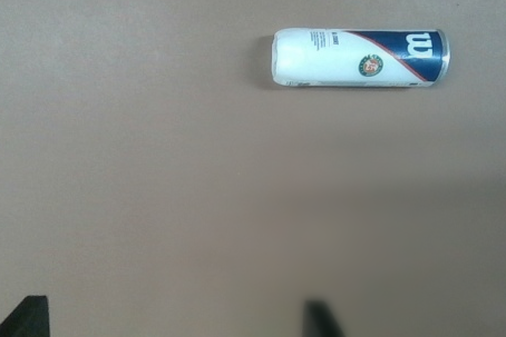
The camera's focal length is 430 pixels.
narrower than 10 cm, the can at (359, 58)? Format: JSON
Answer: {"value": true}
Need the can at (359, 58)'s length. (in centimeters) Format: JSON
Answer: {"value_cm": 22.0}
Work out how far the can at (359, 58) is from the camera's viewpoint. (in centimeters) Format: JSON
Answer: {"value_cm": 53.8}
